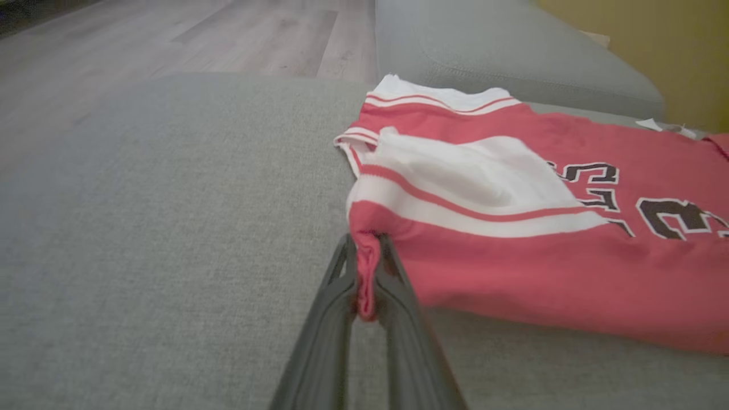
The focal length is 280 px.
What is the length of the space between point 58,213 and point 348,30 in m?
1.88

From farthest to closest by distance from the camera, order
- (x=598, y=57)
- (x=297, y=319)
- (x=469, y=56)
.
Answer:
(x=598, y=57) → (x=469, y=56) → (x=297, y=319)

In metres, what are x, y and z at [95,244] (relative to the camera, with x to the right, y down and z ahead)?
(-0.146, 0.015, 0.146)

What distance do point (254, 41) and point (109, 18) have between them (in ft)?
2.91

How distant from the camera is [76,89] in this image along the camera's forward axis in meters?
0.93

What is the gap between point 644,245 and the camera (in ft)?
0.50

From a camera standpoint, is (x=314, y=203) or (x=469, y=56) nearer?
(x=314, y=203)

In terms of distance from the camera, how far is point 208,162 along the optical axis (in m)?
0.19

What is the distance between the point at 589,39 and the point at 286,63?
111.0 centimetres

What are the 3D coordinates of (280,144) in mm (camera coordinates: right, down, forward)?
(-64, -55, 212)

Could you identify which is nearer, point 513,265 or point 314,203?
point 513,265

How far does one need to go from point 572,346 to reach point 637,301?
4.0 cm

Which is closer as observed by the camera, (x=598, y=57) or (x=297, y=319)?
(x=297, y=319)

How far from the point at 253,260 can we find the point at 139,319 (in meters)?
0.05

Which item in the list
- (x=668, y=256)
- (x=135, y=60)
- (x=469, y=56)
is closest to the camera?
(x=668, y=256)

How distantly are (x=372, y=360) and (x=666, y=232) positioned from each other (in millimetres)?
213

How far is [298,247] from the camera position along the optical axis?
0.15 m

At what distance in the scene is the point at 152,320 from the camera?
0.398 ft

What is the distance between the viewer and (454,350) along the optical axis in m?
0.12

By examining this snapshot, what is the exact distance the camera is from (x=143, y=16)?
4.912ft

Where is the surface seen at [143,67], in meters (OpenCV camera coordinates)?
(-0.893, -0.606, 1.083)

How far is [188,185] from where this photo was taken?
0.579 ft

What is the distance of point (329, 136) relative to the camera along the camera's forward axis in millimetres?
224
